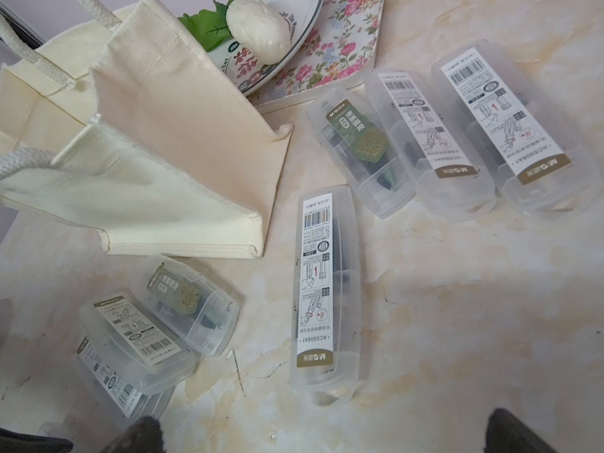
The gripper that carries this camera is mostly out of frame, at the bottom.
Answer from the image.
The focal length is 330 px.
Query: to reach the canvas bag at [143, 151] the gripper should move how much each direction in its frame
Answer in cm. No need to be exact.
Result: Left 11cm; up 5cm; forward 13cm
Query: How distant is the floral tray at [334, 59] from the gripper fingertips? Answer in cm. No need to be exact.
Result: Approximately 32cm
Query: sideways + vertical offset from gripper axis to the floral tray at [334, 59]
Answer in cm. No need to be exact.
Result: Right 1cm; up 9cm
